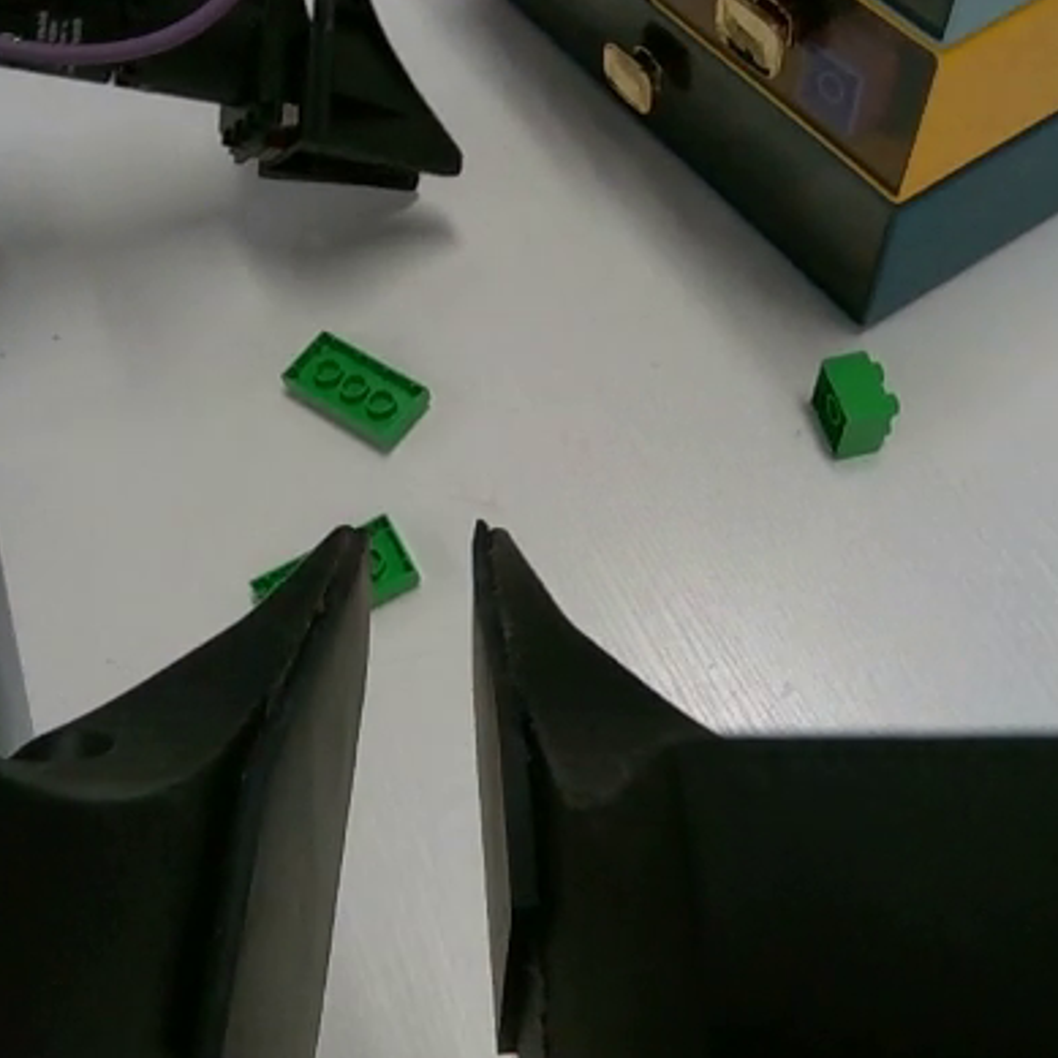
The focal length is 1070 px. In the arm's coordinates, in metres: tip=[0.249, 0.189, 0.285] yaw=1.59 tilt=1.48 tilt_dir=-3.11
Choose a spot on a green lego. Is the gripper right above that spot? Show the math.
Green lego: pixel (855, 406)
Where the gripper would land: (531, 909)
Error right in the image ~ 0.137 m
Error up in the image ~ 0.179 m
Image right, in the arm's axes = (cos(yaw), sin(yaw)) = (cos(1.59), sin(1.59)) = (-0.019, 1.000)
Image up, in the arm's axes = (-sin(yaw), cos(yaw)) = (-1.000, -0.019)
Move = error right * image right + error up * image up = 0.137 * (-0.019, 1.000) + 0.179 * (-1.000, -0.019) = (-0.182, 0.134) m
Goal = tip + move = (0.249, 0.189) + (-0.182, 0.134) = (0.067, 0.323) m
Distance to move = sqrt((-0.182)**2 + 0.134**2) = 0.226 m
Lined up (within 0.02 m)? 0.226 >= 0.02, so no
